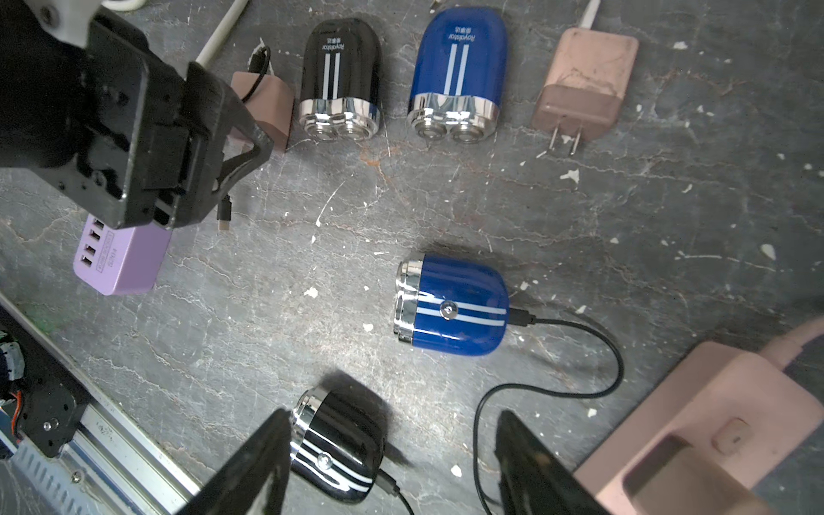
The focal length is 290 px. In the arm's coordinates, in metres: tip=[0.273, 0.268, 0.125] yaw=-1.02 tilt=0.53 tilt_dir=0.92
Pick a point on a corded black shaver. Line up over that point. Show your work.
Corded black shaver: at (338, 449)
Where the gripper would land: (427, 350)
Gap right in the image ≈ -0.060 m
Gap up in the image ≈ -0.067 m
Image right, in the arm's axes = (cos(yaw), sin(yaw)) = (cos(-1.02), sin(-1.02)) = (0.523, -0.852)
Image up, in the arm's axes = (-sin(yaw), cos(yaw)) = (0.852, 0.523)
Move = gap right * image right + gap up * image up = -0.060 * (0.523, -0.852) + (-0.067) * (0.852, 0.523) = (-0.088, 0.016) m
New position = tip + move = (0.273, 0.268) + (-0.088, 0.016) = (0.185, 0.284) m
Length of the move = sqrt((-0.088)^2 + 0.016^2) = 0.089 m
Lined up before moving (within 0.02 m)? 0.089 >= 0.02, so no
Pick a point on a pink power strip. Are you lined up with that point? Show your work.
Pink power strip: at (696, 427)
Where the gripper would land: (427, 350)
Gap right in the image ≈ 0.143 m
Gap up in the image ≈ -0.031 m
Image right, in the arm's axes = (cos(yaw), sin(yaw)) = (cos(-1.02), sin(-1.02)) = (0.523, -0.852)
Image up, in the arm's axes = (-sin(yaw), cos(yaw)) = (0.852, 0.523)
Move = gap right * image right + gap up * image up = 0.143 * (0.523, -0.852) + (-0.031) * (0.852, 0.523) = (0.048, -0.138) m
New position = tip + move = (0.273, 0.268) + (0.048, -0.138) = (0.321, 0.130) m
Length of the move = sqrt(0.048^2 + (-0.138)^2) = 0.146 m
Lined up (within 0.02 m)? 0.146 >= 0.02, so no
